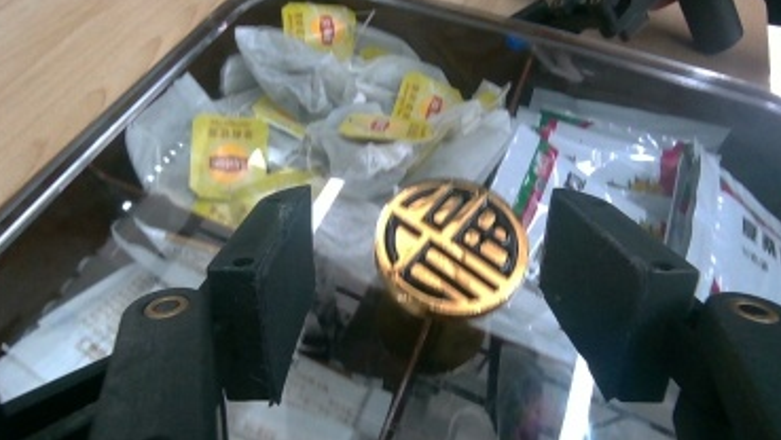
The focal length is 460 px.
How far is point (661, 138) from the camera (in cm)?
19.1
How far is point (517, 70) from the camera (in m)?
0.199
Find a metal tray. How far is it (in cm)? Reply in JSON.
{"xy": [66, 180], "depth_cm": 14.6}
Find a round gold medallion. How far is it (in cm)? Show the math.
Location: (451, 246)
Edges: (375, 248), (525, 248)
Size in pixels = 525 - 375 = 150 px
Real size: about 3.2 cm
Depth = focal length * real size / size in pixels = 460 * 3.2 / 150 = 9.8 cm
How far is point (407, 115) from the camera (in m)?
0.208
